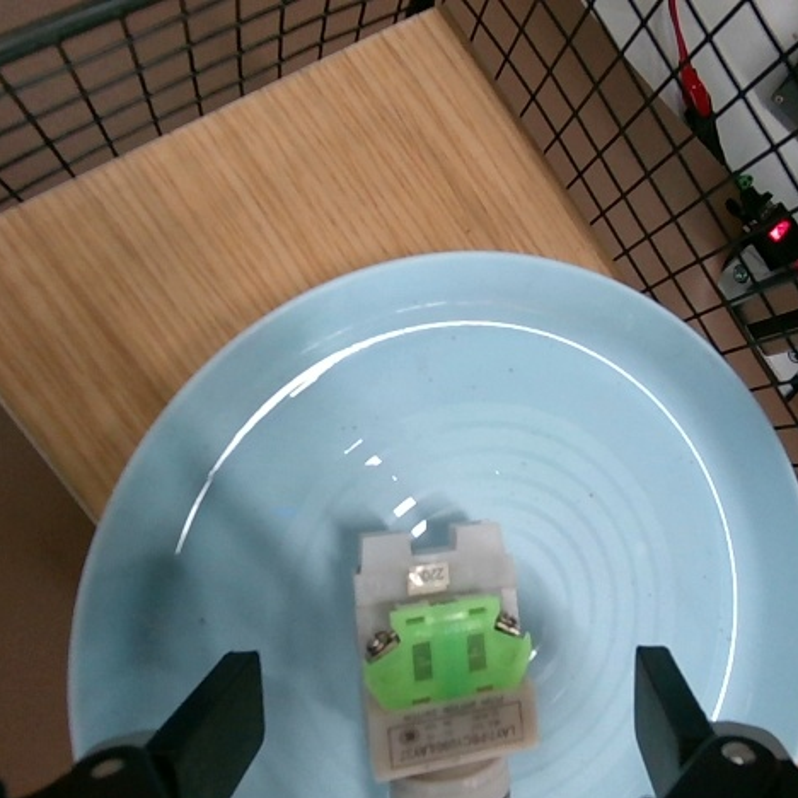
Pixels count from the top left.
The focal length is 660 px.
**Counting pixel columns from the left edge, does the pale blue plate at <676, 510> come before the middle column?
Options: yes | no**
no

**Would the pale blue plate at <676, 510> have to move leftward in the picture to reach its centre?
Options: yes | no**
yes

